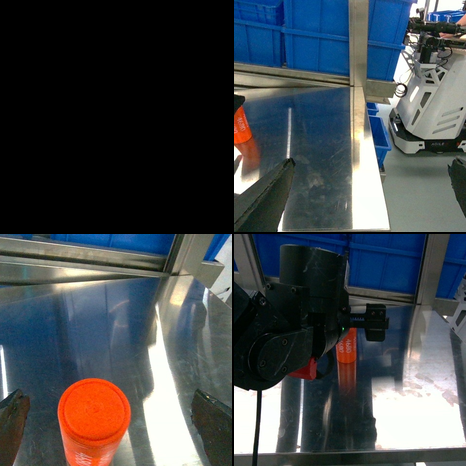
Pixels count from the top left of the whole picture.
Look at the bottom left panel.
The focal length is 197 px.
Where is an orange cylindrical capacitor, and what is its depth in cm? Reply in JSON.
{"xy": [94, 419], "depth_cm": 11.7}
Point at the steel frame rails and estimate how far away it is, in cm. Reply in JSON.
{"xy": [53, 260], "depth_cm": 42.5}
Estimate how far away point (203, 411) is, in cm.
9.0
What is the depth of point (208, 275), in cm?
55.2
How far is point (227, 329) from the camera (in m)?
0.345
